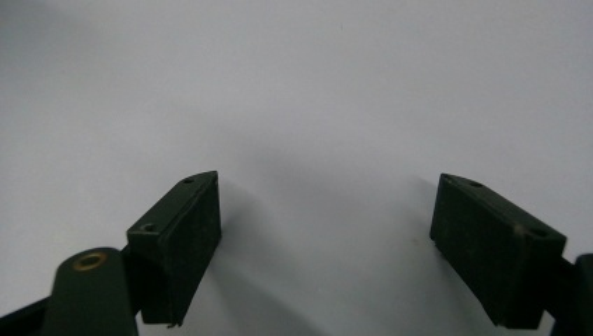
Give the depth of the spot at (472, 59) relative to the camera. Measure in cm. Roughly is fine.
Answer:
15
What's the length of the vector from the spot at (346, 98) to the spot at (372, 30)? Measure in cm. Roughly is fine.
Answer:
5
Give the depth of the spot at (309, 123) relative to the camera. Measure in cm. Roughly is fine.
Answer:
13
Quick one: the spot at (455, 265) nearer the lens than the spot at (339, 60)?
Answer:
Yes
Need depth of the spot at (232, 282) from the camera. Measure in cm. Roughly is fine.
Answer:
10
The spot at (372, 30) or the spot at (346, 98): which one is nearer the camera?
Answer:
spot at (346, 98)
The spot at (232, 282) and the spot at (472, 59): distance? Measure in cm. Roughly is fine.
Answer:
15
